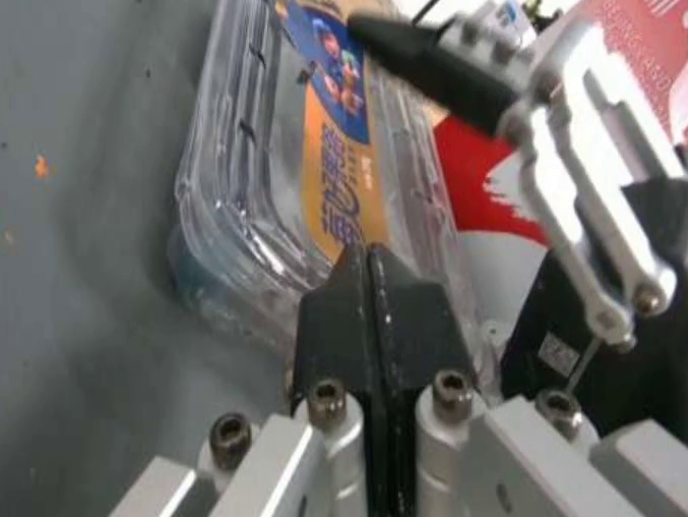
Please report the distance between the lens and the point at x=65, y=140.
about 12.6 cm

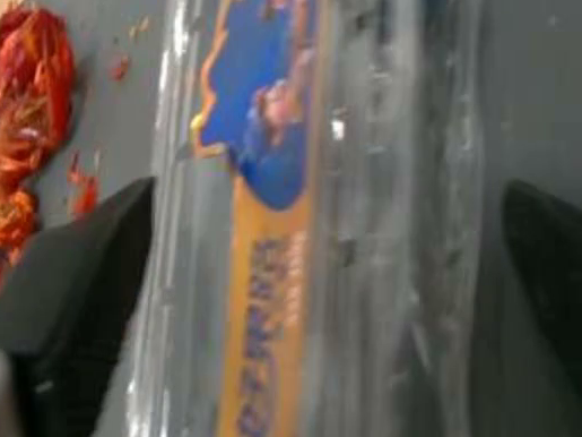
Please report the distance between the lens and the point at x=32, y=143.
about 31.0 cm

